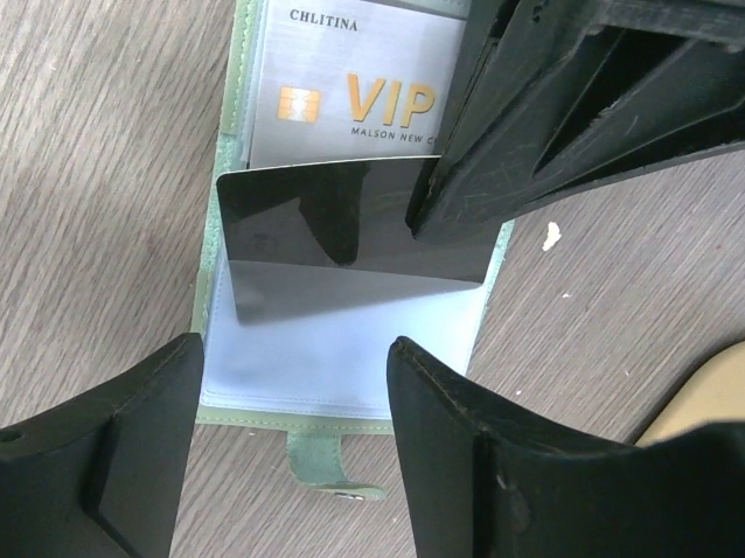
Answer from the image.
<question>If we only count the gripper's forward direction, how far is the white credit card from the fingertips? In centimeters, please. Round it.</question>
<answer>About 5 cm.</answer>
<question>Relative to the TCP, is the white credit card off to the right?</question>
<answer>Yes</answer>
